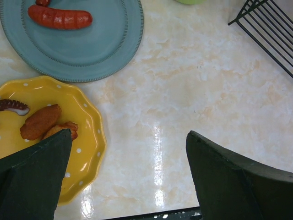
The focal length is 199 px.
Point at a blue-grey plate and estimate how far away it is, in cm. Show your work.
Location: (81, 50)
Endpoints: (8, 41), (140, 41)
Size in the image = 140 − 8 = 132 px
True size ≈ 20.3 cm
Depth = focal length × true size / size in the image = 199 × 20.3 / 132 = 30.6 cm
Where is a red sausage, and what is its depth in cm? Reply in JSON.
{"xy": [60, 16], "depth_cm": 29.3}
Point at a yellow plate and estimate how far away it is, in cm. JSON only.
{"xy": [85, 119], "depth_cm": 31.9}
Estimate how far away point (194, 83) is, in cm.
38.0
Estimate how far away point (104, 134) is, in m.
0.312
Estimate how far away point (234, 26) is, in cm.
41.0
